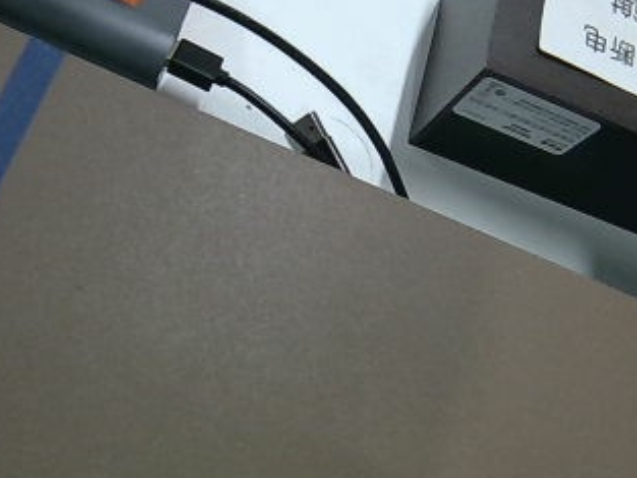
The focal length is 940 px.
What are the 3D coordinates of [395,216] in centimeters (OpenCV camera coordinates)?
(2.2, -0.6, 26.8)

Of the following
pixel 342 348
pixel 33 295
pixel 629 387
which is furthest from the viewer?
pixel 629 387

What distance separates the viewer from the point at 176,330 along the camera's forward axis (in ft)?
0.777

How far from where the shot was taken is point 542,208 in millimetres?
412

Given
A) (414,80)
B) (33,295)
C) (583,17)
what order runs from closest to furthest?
(33,295)
(583,17)
(414,80)

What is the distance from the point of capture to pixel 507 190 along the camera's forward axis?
0.409 m

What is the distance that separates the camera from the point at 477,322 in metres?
0.265

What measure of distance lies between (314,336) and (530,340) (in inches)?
2.55

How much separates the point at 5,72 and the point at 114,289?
0.065 meters

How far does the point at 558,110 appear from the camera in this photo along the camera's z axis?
35.4 centimetres

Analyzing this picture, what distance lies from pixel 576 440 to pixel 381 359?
0.061 m

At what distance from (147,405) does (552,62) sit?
208mm

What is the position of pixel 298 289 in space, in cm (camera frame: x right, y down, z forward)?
(-0.5, 1.4, 25.1)

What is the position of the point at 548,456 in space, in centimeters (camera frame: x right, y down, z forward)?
(6.3, 6.0, 25.9)

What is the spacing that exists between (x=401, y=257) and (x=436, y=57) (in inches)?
6.51

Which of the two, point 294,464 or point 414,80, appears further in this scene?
point 414,80

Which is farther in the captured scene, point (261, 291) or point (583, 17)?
point (583, 17)

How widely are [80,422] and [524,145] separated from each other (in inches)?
8.91

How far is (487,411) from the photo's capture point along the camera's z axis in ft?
0.843

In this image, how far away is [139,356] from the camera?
0.232m

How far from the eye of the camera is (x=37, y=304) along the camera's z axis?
228mm

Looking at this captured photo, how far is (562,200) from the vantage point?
41.2 cm
